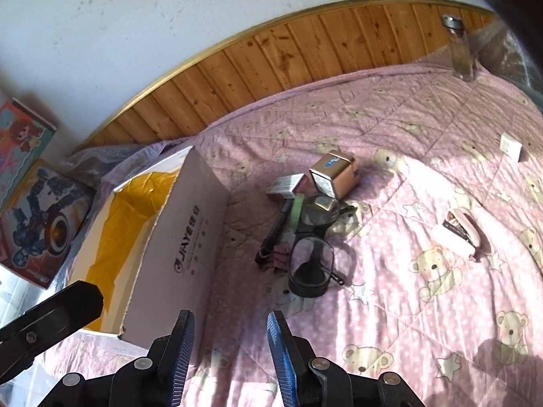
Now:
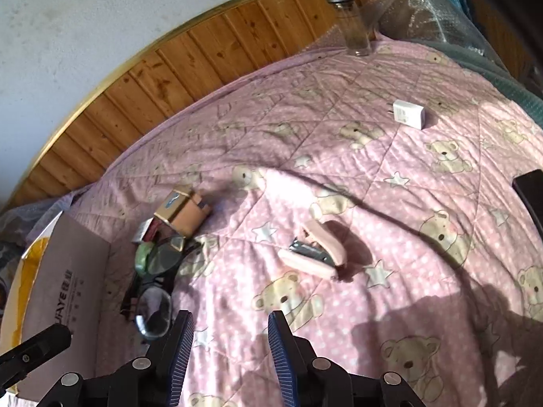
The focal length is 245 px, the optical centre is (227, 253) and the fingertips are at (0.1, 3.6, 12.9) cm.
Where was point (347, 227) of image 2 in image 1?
[475, 221]
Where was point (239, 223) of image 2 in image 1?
[388, 197]
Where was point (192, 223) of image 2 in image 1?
[344, 188]
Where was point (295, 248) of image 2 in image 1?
[446, 226]
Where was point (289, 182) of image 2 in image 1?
[433, 174]
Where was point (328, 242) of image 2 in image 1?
[469, 227]
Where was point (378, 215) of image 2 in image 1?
[495, 218]
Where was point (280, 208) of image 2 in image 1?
[424, 193]
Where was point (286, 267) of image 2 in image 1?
[434, 242]
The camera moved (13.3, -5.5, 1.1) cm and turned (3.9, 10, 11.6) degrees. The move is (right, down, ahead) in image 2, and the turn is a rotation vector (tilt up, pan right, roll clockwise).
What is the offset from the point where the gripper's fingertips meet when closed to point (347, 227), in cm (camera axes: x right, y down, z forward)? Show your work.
Match in image 1: (475, 221)
Lens distortion: too large to triangulate
Estimated depth ~ 21.6 cm
Right of the camera ~ 11.6 cm
Down from the camera ~ -2.6 cm
From the fingertips = (right, down, depth) - fingertips = (11.6, -2.6, 21.6) - (0.1, 3.6, 12.9) = (11.5, -6.2, 8.7) cm
Would closing now pinch that exact spot? no
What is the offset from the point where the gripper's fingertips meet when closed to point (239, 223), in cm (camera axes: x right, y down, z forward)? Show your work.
Match in image 1: (388, 197)
Lens distortion: too large to triangulate
Estimated depth ~ 29.5 cm
Right of the camera = (x - centre x) * depth / focal length = (239 - 227) * 29.5 / 245 = 1.4 cm
Down from the camera = (y - centre y) * depth / focal length = (223 - 253) * 29.5 / 245 = -3.6 cm
From the fingertips = (right, down, depth) - fingertips = (1.4, -3.6, 29.5) - (0.1, 3.6, 12.9) = (1.3, -7.2, 16.6) cm
Would closing now pinch that exact spot? no
